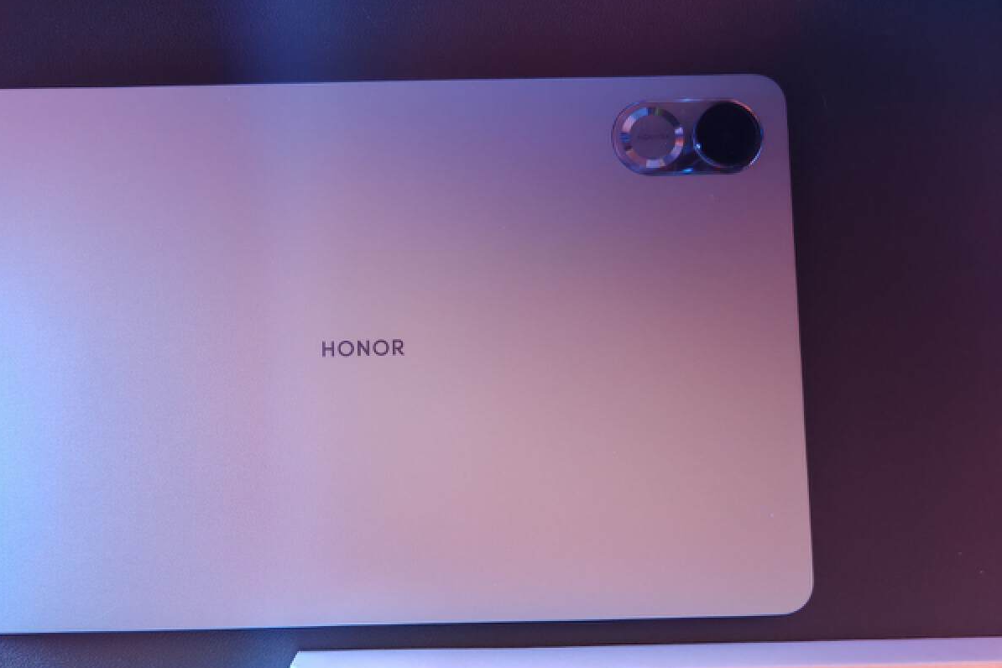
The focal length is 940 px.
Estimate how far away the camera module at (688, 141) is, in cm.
29.2
